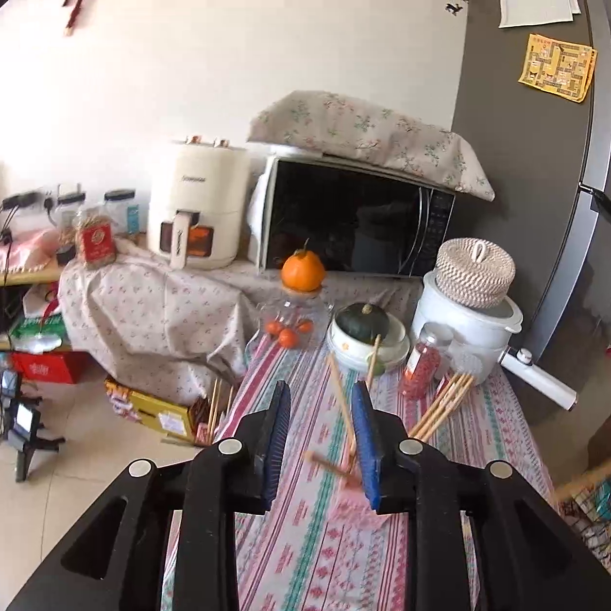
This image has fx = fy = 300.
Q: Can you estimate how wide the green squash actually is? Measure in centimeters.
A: I'd say 10.3 centimetres.
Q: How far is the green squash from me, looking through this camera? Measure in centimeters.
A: Its depth is about 57.9 centimetres.
